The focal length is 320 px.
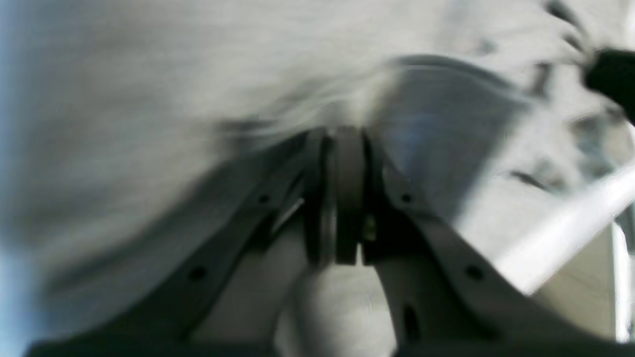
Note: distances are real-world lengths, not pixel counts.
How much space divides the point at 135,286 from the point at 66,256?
2.0 cm

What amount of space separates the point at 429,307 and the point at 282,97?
92mm

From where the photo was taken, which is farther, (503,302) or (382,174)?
(382,174)

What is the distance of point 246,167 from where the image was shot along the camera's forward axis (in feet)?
0.382

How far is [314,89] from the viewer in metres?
0.135

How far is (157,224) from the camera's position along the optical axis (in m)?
0.105

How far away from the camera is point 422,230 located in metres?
0.072

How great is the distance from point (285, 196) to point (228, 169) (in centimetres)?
3.7

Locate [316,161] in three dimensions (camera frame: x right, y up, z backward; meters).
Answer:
(0.000, 0.005, -0.098)

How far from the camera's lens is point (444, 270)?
0.061 m

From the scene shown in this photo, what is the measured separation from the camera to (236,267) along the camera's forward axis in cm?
6.6

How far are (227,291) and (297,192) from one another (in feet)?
0.116

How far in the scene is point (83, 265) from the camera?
0.096m

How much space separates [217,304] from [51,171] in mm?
69

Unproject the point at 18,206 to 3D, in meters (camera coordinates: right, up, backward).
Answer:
(-0.078, -0.007, -0.089)

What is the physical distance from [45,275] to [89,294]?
12 millimetres

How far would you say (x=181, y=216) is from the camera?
4.31 inches

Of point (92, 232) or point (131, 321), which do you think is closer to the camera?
point (131, 321)

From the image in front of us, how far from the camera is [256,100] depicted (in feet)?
0.400

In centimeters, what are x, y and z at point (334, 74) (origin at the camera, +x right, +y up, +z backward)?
(0.8, 4.5, -13.8)

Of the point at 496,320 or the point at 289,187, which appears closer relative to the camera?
the point at 496,320
